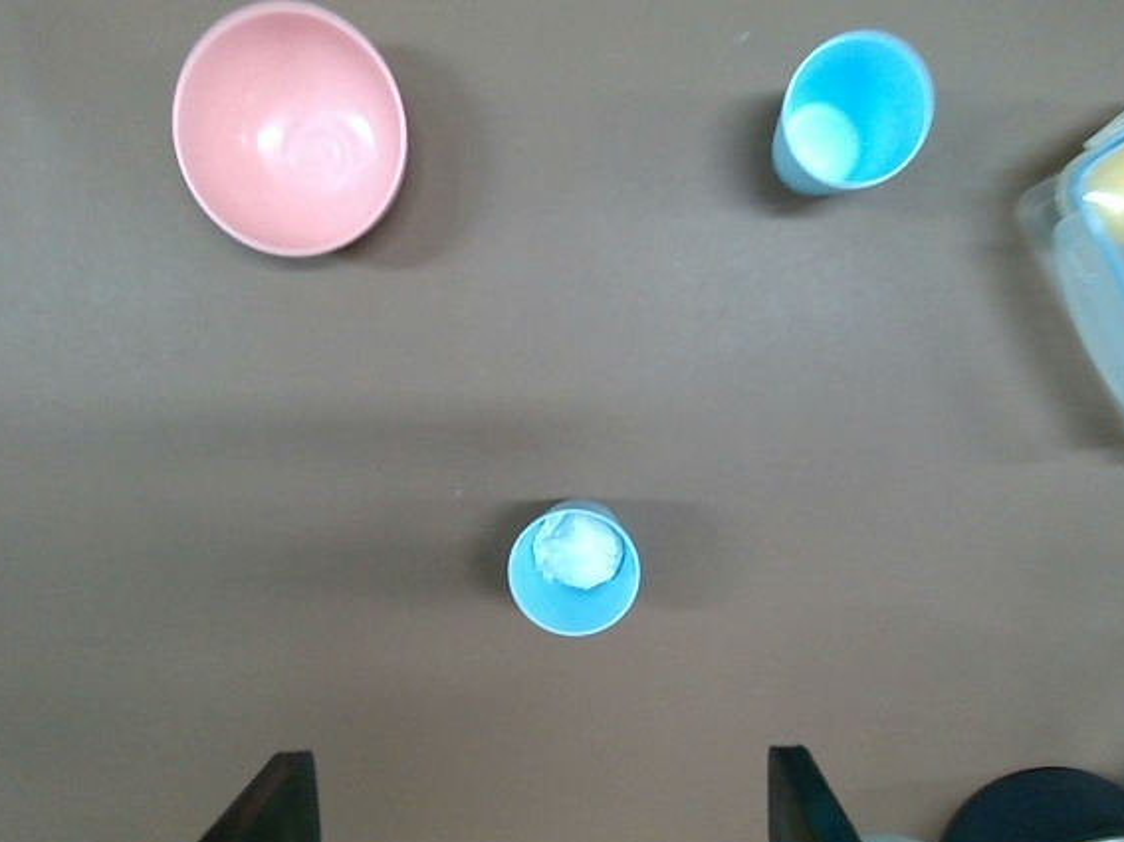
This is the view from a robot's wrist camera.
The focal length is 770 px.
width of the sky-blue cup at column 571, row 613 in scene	3.3 in.
